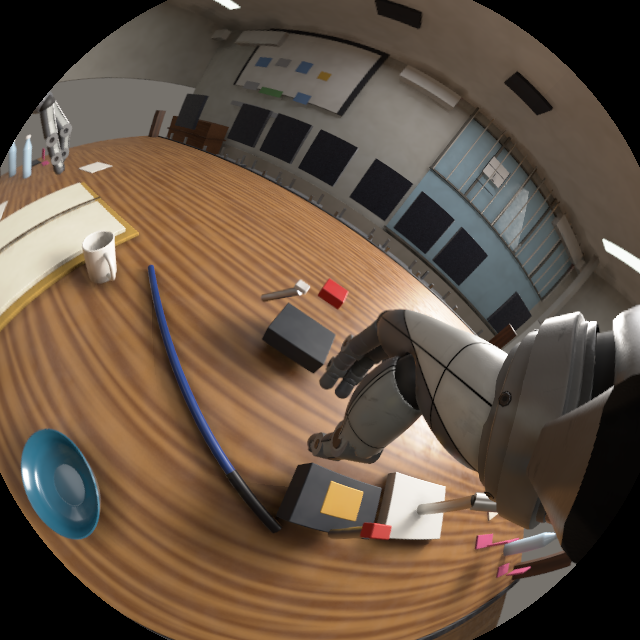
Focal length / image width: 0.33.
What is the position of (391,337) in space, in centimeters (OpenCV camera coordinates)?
(3.6, 0.9, 10.4)

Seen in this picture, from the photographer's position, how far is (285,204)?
3.288 feet

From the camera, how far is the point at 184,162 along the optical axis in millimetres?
844

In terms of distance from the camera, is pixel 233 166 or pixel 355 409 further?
pixel 233 166

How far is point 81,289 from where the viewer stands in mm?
232

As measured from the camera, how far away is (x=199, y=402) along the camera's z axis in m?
0.276

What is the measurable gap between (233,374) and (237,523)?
9.65 inches

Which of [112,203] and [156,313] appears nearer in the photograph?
[156,313]

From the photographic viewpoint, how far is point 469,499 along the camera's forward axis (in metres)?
0.207

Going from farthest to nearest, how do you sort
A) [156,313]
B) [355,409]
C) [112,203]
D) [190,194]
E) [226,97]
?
[226,97] → [190,194] → [112,203] → [156,313] → [355,409]

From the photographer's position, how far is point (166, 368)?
0.907 feet

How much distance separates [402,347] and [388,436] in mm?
41

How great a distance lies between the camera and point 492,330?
3.187m

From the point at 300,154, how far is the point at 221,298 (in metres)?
3.343

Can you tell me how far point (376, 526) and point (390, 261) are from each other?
4.240 ft

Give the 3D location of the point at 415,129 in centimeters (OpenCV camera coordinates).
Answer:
(133.3, -265.9, 192.2)

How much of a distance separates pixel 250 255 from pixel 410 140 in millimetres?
3123

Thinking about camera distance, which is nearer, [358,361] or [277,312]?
[358,361]

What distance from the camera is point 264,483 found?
24.4 cm

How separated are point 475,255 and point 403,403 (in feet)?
8.822

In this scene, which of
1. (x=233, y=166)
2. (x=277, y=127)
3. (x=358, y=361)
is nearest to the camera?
(x=358, y=361)

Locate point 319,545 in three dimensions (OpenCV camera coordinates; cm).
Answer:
(-0.1, 35.0, 19.9)

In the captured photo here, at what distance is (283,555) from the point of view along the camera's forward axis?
169mm
